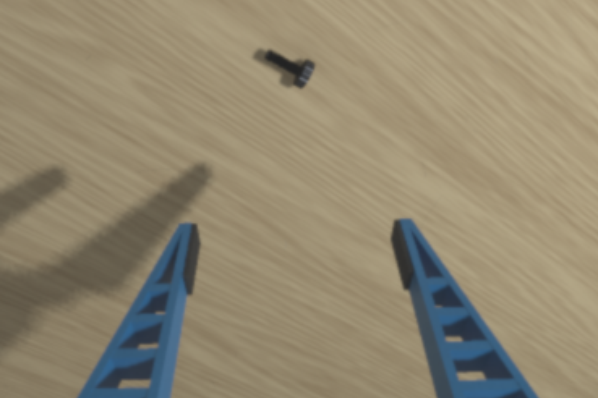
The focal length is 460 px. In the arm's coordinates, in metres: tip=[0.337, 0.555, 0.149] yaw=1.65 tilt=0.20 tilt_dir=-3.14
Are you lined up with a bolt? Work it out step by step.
Bolt: pixel (292, 67)
Where the gripper would land: (284, 107)
Error right in the image ≈ 0.004 m
Error up in the image ≈ 0.025 m
Image right, in the arm's axes = (cos(yaw), sin(yaw)) = (cos(1.65), sin(1.65)) = (-0.079, 0.997)
Image up, in the arm's axes = (-sin(yaw), cos(yaw)) = (-0.997, -0.079)
Move = error right * image right + error up * image up = 0.004 * (-0.079, 0.997) + 0.025 * (-0.997, -0.079) = (-0.025, 0.002) m
Goal = tip + move = (0.337, 0.555) + (-0.025, 0.002) = (0.312, 0.557) m
Length of the move = sqrt((-0.025)^2 + 0.002^2) = 0.025 m
Lined up (within 0.02 m)? 0.025 >= 0.02, so no
